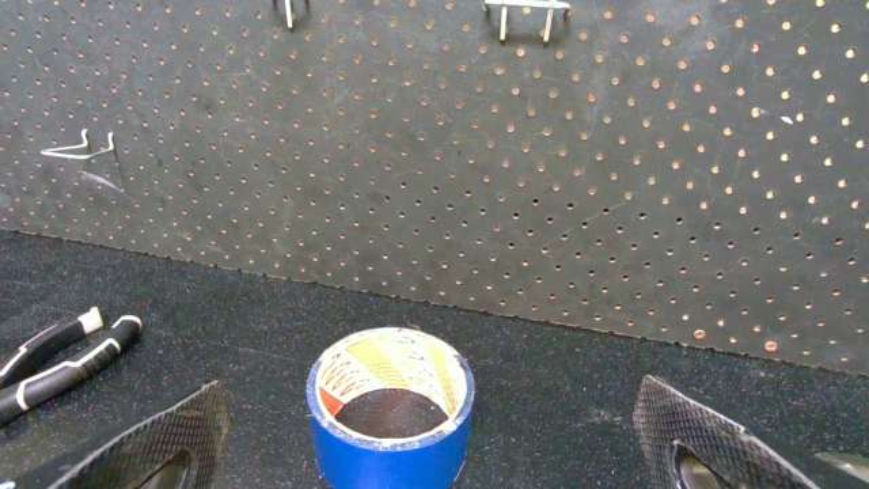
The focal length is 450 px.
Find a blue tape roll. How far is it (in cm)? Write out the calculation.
Pixel: (417, 462)
Opposite edges: (310, 408), (470, 408)
Size in pixels = 470 - 310 = 160 px
Physical size ~ 8.3 cm
Depth = focal length * physical size / size in pixels = 450 * 8.3 / 160 = 23.3 cm
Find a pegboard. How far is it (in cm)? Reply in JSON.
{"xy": [602, 181], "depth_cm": 31.7}
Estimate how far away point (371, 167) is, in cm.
35.4
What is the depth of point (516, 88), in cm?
30.5
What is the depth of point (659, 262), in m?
0.331
